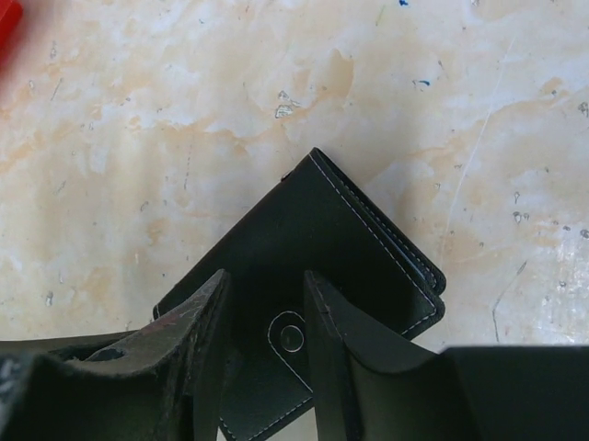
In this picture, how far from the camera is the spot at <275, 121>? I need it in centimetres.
17.7
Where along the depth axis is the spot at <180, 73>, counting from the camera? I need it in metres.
0.196
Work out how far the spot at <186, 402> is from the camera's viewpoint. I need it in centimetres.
7.3
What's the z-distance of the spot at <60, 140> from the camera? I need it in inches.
8.8
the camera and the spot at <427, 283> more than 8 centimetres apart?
Yes
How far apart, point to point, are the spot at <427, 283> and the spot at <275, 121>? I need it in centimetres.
9.4
